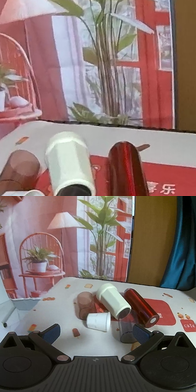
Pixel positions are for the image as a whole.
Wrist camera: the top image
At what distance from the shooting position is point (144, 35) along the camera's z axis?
80.7 centimetres

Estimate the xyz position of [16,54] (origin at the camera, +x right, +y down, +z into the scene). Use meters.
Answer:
(-0.306, -0.171, 0.949)

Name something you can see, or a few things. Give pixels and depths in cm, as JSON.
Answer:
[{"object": "brown translucent cup", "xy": [18, 176], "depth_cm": 44.5}, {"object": "tall white faceted cup", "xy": [70, 165], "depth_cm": 41.8}, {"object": "shiny red tumbler", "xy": [129, 188], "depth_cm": 37.3}]

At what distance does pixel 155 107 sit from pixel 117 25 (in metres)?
0.300

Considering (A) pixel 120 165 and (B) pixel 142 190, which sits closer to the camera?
(B) pixel 142 190

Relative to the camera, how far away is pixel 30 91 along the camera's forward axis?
99.0cm

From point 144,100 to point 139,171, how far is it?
480mm

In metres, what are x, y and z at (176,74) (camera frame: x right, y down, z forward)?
(0.244, -0.079, 0.806)

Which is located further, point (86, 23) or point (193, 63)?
point (86, 23)

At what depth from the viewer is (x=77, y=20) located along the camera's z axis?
848 mm

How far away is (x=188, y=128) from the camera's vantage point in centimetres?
80.5

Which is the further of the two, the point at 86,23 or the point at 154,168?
the point at 86,23

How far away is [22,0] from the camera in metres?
0.867

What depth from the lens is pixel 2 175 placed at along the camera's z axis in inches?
17.65

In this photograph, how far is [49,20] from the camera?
872mm

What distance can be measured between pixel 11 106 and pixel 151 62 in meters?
0.573

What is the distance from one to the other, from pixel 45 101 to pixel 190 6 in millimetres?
614

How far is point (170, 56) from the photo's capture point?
0.806 metres
